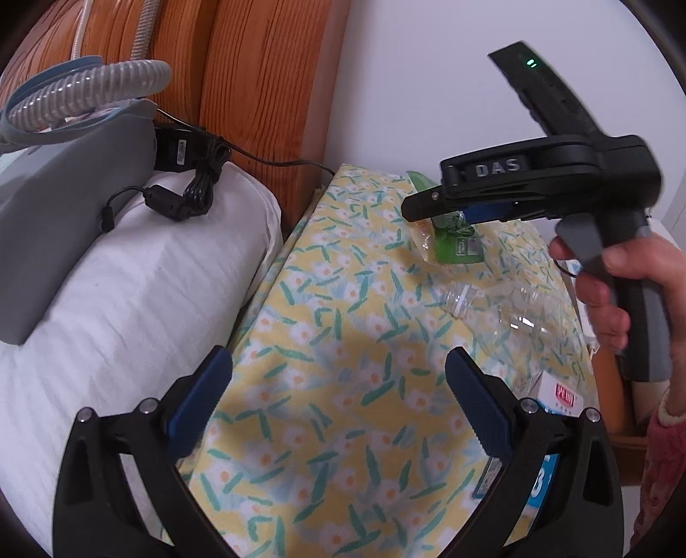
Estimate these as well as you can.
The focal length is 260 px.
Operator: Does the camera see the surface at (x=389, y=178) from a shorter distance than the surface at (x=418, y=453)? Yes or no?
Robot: No.
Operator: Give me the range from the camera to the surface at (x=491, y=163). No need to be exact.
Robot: 101 millimeters.
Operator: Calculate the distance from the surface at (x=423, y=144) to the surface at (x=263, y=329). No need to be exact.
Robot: 380 millimeters.
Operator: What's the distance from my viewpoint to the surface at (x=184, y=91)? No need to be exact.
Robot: 203 millimeters.
